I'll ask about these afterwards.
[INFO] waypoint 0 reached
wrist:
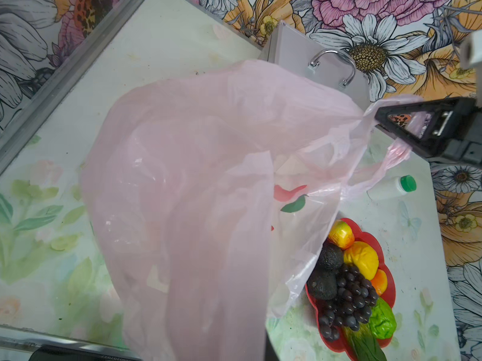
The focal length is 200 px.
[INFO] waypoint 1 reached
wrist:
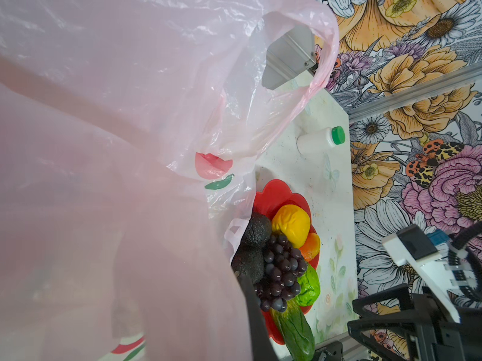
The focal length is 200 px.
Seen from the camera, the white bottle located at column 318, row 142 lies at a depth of 511 mm.
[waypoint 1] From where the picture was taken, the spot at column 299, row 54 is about 262 mm away.
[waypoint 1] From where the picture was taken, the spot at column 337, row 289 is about 571 mm away.
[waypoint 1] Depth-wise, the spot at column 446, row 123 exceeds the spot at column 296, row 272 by 318 mm.
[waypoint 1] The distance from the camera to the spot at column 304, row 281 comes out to 376 mm.
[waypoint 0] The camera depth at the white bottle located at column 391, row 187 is 561 mm.
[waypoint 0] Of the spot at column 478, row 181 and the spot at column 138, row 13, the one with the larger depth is the spot at column 478, row 181.
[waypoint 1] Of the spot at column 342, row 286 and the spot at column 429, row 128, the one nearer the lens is the spot at column 342, row 286.
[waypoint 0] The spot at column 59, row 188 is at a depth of 325 mm.
